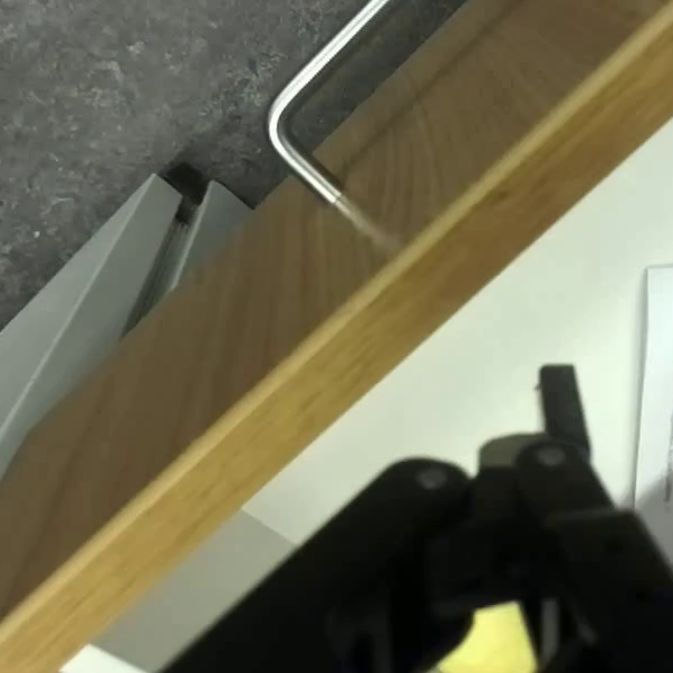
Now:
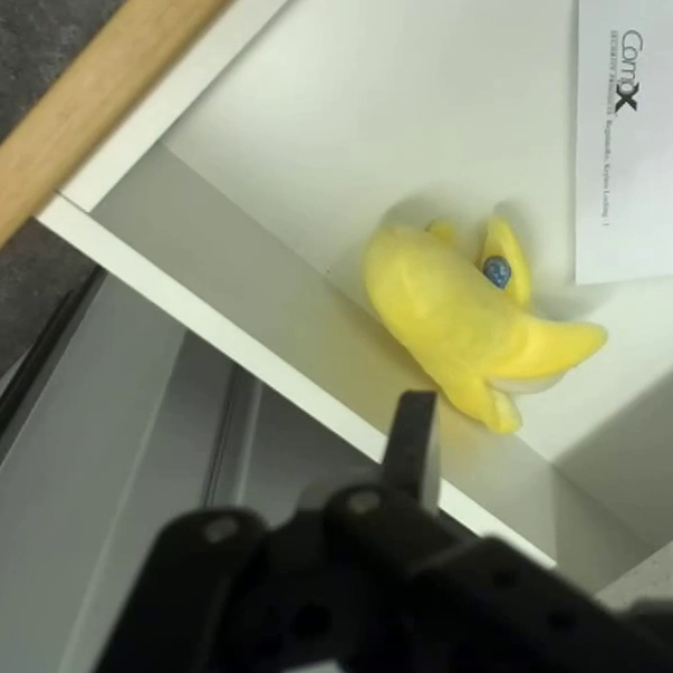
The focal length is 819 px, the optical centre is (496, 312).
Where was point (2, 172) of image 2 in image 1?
out of view
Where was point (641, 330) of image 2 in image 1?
hidden
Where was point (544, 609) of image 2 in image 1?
on the gripper
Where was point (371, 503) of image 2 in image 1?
on the gripper
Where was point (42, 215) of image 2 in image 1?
out of view
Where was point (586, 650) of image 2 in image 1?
on the gripper
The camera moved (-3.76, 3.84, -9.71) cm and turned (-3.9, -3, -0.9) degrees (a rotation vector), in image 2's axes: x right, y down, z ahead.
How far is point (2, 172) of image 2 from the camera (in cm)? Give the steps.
In image 1: out of view, so can't triangulate
Depth ≈ 24.7 cm
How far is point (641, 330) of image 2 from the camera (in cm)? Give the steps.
In image 1: hidden, so can't triangulate
Depth ≈ 44.9 cm
